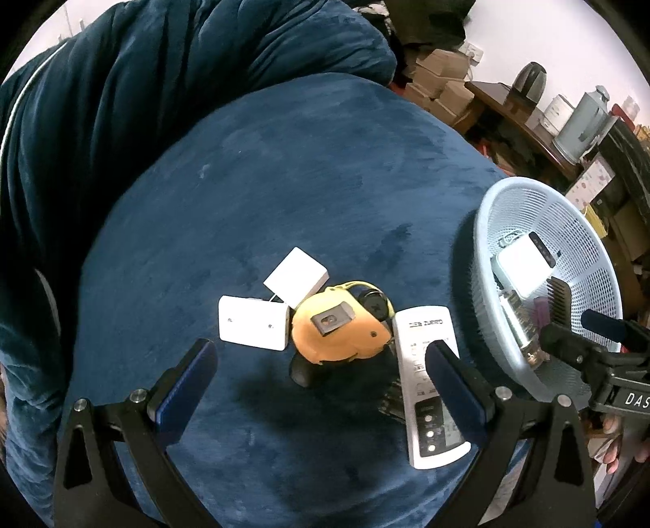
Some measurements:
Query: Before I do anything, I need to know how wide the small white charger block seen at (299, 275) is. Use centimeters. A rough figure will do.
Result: 4 cm or so.
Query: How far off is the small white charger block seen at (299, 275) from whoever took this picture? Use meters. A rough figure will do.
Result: 0.22 m from the camera.
